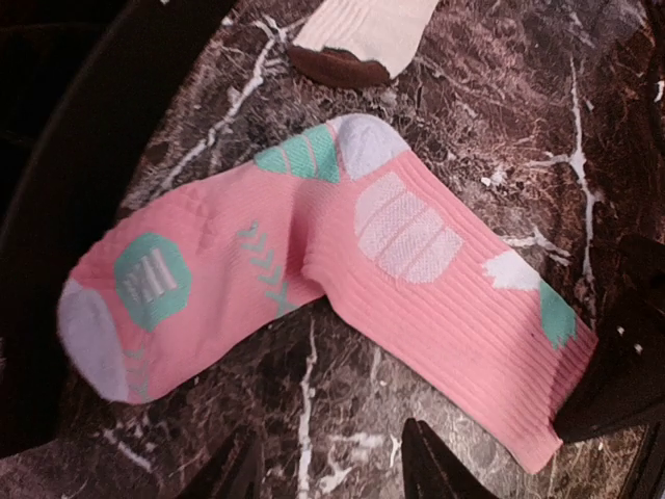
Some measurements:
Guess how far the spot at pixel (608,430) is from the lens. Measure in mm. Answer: Estimated at 124mm.
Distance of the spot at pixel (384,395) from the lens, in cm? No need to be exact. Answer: The depth is 17cm.
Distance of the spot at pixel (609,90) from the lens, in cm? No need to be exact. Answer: 20cm from the camera.
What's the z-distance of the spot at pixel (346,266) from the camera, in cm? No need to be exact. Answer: About 17cm.
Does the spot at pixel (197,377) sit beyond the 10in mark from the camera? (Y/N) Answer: N
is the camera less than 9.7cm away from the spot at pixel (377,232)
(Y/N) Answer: N
